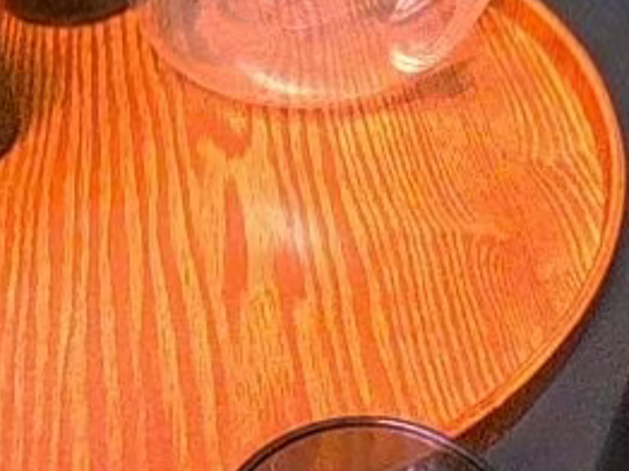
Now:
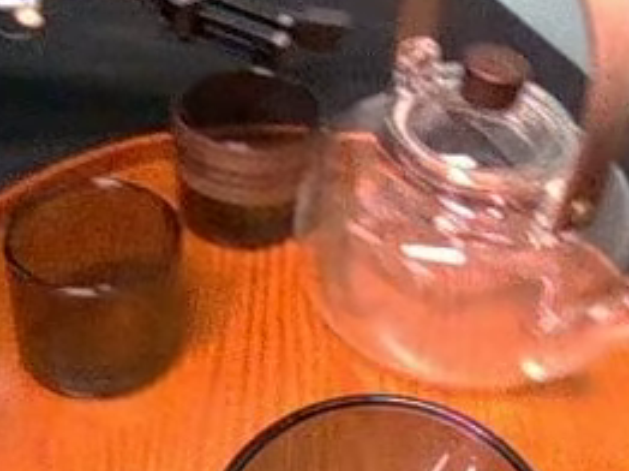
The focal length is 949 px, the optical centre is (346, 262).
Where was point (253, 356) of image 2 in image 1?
[104, 121]
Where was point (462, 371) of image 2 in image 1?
[332, 85]
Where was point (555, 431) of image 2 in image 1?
[443, 132]
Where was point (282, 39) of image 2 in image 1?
out of view
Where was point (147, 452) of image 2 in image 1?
out of view
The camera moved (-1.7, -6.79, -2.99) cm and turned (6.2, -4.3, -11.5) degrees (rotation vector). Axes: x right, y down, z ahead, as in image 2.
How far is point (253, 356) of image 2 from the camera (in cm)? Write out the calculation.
In image 1: (104, 121)
Lens distortion: small
With the camera's turn undone = (104, 121) rotated by (-6.2, 4.3, 11.5) degrees = (202, 188)
Parallax in y = 188 - 356 = -168 px
Pixels from centre = 188 - 262 = -74 px
Depth = (focal length · move down - pixels from centre · move ahead) / parallax = (949 · (-6.79) - (-74) · (-2.99)) / (-168) = (-6443.71 - 221.26) / (-168) = -6664.97 / (-168) = 39.7 cm
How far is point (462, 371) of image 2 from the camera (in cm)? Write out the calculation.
In image 1: (332, 85)
Lens distortion: small
With the camera's turn undone = (332, 85) rotated by (-6.2, 4.3, 11.5) degrees = (428, 196)
Parallax in y = 196 - 371 = -175 px
Pixels from centre = 196 - 262 = -66 px
Depth = (focal length · move down - pixels from centre · move ahead) / parallax = (949 · (-6.79) - (-66) · (-2.99)) / (-175) = (-6443.71 - 197.34) / (-175) = -6641.05 / (-175) = 37.9 cm
